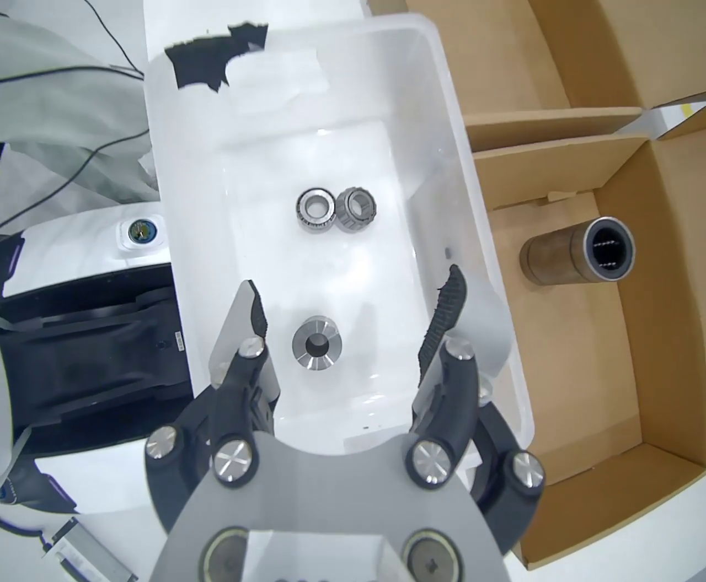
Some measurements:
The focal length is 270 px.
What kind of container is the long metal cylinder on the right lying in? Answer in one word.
Box
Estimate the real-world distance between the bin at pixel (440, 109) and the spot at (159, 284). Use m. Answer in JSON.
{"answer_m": 0.605}
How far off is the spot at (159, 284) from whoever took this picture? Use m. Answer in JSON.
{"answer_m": 0.552}
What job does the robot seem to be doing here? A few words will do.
Picking and sorting metal parts
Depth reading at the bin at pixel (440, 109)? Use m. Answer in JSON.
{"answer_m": 0.178}
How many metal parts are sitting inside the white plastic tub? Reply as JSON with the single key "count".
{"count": 3}
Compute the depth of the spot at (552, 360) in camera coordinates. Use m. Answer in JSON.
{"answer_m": 0.255}
